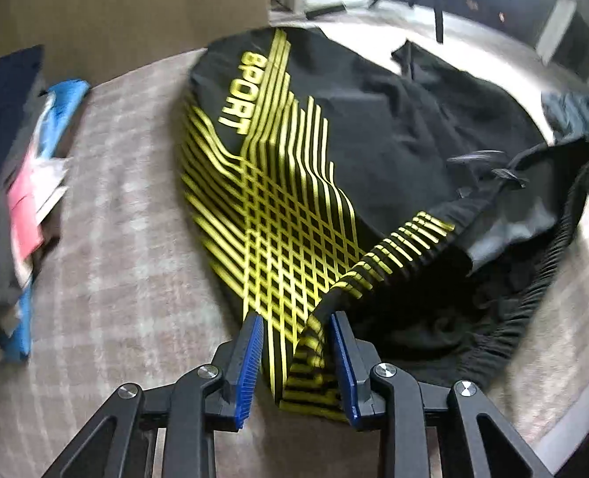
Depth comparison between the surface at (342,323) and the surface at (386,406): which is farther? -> Looking at the surface at (342,323) and the surface at (386,406), the one further back is the surface at (342,323).
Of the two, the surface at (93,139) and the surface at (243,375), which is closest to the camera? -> Comparing the surface at (93,139) and the surface at (243,375), the smaller distance from the camera belongs to the surface at (243,375).
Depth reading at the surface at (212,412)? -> The photo places the surface at (212,412) at a depth of 6.2 cm.
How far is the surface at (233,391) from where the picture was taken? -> Along the camera's viewing axis, the surface at (233,391) is 6.8 cm out.
